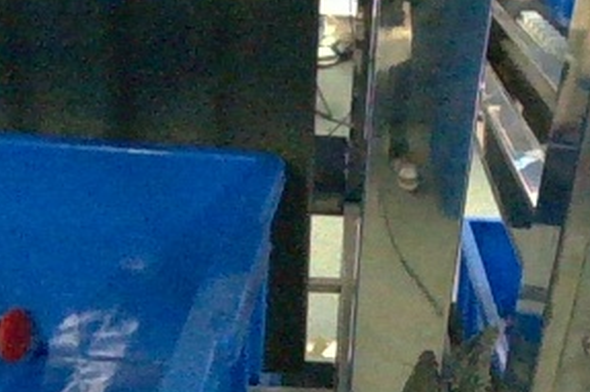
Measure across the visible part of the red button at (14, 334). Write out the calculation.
Real size ≈ 3.6 cm
Opposite edges: (14, 308), (14, 360)
Apparent size = 360 - 308 = 52 px
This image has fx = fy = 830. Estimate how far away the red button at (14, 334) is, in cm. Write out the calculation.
Distance from the camera = focal length × real size / apparent size = 830 × 3.6 / 52 = 57.5 cm
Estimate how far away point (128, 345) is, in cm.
59.7
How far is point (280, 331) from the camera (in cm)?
63.8
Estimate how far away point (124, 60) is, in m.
0.545
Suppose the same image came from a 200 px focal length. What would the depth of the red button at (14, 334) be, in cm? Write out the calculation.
Distance from the camera = focal length × real size / apparent size = 200 × 3.6 / 52 = 13.8 cm
